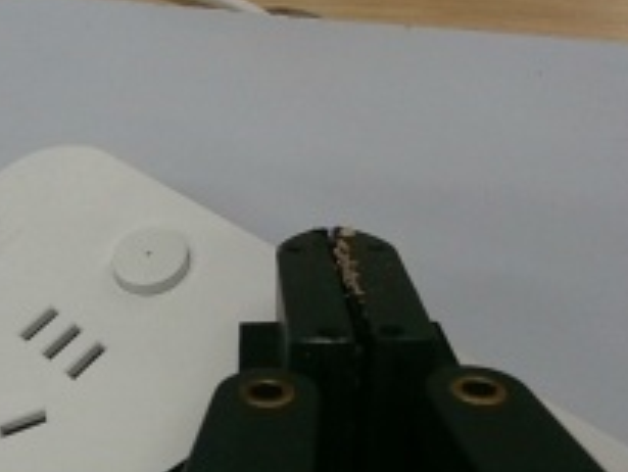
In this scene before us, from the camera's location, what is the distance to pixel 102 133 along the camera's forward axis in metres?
0.198

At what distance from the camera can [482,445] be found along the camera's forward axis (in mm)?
64

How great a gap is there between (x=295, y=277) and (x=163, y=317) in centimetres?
3.2

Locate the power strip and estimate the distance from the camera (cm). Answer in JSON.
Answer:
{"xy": [65, 338], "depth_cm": 11.2}

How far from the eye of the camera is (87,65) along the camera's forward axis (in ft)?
0.721

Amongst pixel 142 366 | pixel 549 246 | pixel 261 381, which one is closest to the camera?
pixel 261 381

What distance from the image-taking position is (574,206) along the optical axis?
0.578 ft

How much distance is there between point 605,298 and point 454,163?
0.179ft

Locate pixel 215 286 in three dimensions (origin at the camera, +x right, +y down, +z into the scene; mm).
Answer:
(-18, 9, 119)

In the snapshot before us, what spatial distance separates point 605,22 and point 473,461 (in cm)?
25.2

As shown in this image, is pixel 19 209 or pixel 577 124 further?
pixel 577 124

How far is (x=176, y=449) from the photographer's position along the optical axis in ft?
0.319

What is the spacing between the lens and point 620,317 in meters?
0.153

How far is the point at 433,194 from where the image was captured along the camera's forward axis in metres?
0.180

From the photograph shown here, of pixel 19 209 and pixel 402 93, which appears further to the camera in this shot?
pixel 402 93

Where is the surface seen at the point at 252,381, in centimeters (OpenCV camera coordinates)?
(-0.7, 1.6, 7.4)

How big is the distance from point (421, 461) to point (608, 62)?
17.9 cm

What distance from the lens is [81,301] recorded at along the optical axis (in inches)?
4.59
